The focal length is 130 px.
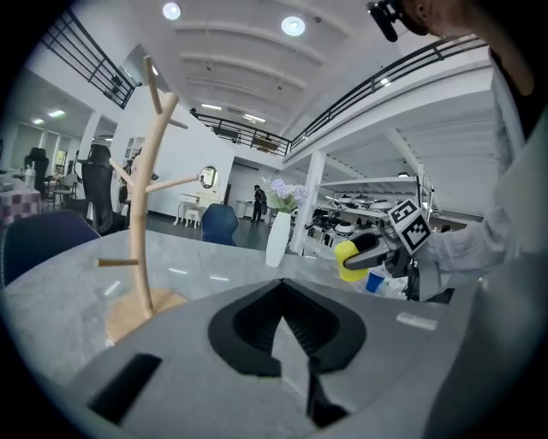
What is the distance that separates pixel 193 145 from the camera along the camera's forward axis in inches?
103.25

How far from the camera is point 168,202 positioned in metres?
2.638

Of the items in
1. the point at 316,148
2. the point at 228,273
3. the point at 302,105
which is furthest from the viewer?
the point at 302,105

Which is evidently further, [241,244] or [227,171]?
[227,171]

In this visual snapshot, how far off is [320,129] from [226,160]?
7.700 ft

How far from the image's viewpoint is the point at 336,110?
2.399m

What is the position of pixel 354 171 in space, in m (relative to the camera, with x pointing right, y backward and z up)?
(2.375, -3.614, 1.401)

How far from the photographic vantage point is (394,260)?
20.4 centimetres

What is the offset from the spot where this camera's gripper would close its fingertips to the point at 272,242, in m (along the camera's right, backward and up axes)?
(-0.029, -0.359, -0.041)

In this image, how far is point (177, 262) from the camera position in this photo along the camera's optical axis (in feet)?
1.055

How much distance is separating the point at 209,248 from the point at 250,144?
5202mm

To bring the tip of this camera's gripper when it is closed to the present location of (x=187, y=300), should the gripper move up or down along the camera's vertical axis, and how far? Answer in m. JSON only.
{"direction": "down", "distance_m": 0.117}

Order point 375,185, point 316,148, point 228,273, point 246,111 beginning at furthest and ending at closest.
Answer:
point 246,111 > point 316,148 > point 375,185 > point 228,273

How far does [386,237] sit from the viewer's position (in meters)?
0.224

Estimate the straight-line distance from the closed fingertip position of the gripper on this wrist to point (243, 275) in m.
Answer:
0.316

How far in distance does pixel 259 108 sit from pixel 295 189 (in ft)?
25.810

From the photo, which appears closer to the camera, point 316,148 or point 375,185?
point 375,185

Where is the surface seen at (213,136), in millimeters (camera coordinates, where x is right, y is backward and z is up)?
(-1645, -2788, 2030)

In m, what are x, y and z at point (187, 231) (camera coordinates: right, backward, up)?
(-1.896, -2.357, -0.321)

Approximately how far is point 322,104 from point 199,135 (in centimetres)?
415.5

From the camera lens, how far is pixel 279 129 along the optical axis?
696.5 centimetres

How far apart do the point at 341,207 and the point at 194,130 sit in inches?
146.57

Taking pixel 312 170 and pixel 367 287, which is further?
pixel 312 170

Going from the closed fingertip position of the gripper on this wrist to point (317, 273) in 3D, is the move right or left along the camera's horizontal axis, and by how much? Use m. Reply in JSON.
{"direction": "right", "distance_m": 0.153}

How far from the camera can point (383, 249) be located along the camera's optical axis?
0.690 ft

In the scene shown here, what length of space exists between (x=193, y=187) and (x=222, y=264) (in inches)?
124.96

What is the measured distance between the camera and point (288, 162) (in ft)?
14.398
